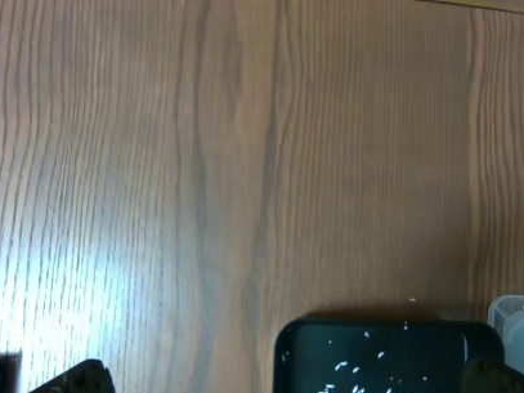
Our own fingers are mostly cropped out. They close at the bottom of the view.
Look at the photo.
1. How much farther forward along the gripper's pointing direction is the black tray at (x=428, y=349) than the fingertips?
8.5 inches.
2. From the wrist camera view, is the black tray at (x=428, y=349) on the gripper's left side?
Nope.
